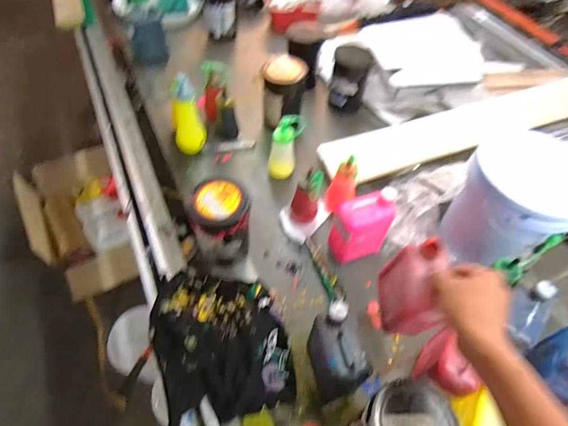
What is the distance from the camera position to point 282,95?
0.891 m

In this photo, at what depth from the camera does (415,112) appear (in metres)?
1.019

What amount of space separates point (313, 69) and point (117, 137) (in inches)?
22.26

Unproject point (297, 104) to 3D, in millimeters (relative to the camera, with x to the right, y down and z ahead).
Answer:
(35, -274, 934)

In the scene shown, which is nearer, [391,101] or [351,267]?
[351,267]

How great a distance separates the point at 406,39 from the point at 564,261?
2.342 ft

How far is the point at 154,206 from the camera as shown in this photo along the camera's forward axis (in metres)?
0.804

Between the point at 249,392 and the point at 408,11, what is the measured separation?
1367 mm

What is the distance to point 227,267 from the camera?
735 mm

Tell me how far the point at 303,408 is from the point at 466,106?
0.876m

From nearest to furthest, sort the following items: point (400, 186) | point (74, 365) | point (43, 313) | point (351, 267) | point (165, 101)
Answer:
point (351, 267), point (400, 186), point (165, 101), point (74, 365), point (43, 313)

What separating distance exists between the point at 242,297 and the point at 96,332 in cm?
89.6

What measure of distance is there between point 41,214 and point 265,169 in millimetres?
981

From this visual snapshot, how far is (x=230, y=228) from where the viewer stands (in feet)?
2.118

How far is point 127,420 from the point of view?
1175mm

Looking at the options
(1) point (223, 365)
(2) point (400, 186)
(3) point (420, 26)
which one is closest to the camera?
(1) point (223, 365)

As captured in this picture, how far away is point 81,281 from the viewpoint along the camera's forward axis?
51.07 inches

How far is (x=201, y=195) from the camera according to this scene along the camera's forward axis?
2.115ft

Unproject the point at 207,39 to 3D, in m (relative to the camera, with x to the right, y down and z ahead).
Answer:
(-0.242, -0.552, 1.183)

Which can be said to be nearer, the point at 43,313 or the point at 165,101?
the point at 165,101

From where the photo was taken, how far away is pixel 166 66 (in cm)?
111.4

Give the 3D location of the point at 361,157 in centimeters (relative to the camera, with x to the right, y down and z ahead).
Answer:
(19.4, -13.7, 91.6)

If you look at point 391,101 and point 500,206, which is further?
point 391,101
